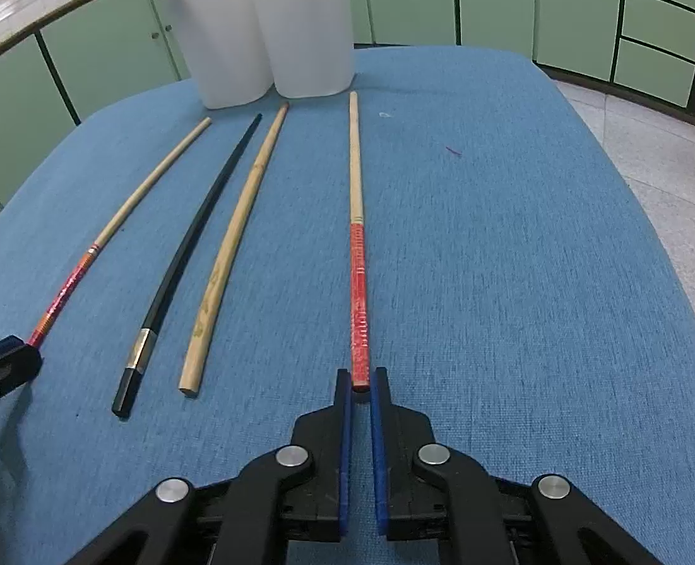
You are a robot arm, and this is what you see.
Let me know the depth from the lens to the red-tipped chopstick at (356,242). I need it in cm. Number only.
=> 16.9
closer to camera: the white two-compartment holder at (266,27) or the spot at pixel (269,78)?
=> white two-compartment holder at (266,27)
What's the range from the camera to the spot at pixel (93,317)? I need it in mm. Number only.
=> 172
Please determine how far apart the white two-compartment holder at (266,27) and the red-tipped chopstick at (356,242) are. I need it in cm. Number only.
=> 20.2
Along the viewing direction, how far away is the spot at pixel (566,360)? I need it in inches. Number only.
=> 4.7
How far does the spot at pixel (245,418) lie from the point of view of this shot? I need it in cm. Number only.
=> 12.7
